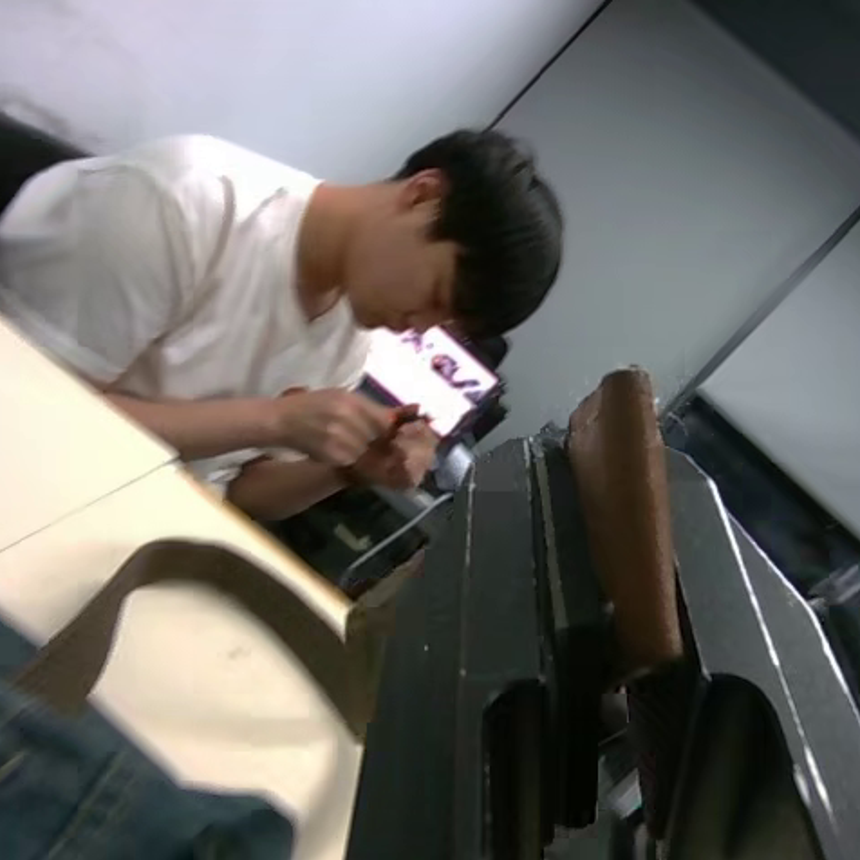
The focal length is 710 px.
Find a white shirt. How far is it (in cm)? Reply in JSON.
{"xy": [140, 262], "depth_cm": 68.2}
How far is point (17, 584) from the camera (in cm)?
29.5
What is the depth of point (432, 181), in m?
0.783
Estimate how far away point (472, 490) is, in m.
0.076
